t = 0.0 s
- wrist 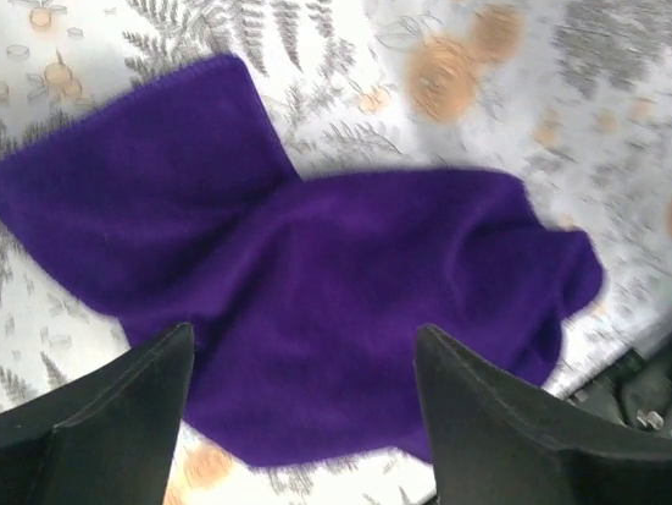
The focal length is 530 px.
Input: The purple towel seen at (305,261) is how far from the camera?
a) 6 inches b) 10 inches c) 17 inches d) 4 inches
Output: b)
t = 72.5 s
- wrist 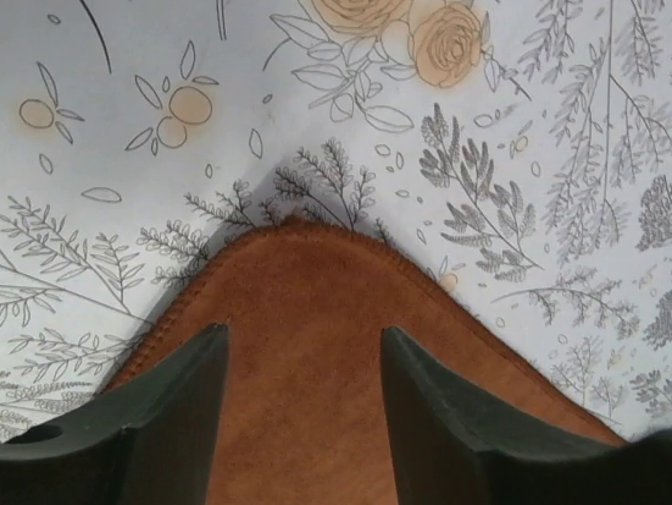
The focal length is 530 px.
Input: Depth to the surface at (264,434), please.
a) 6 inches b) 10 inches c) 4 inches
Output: b)
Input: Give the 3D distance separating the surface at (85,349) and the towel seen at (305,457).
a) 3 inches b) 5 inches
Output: b)
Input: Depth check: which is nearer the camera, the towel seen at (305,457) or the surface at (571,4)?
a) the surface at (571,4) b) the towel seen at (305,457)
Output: a)
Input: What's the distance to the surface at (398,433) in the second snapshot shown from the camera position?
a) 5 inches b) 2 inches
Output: a)
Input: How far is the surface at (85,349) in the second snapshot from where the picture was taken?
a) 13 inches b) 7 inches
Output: b)
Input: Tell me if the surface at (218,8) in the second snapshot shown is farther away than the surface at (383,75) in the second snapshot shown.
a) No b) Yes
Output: a)
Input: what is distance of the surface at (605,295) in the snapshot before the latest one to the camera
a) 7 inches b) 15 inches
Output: b)
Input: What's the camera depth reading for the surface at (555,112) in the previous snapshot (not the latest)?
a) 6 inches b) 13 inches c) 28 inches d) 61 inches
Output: b)
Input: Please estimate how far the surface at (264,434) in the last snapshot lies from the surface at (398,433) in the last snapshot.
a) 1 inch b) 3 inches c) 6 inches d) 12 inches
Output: c)
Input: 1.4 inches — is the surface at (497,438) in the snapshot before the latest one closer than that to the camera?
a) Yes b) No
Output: b)
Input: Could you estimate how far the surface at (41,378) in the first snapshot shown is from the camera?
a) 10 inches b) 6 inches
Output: a)
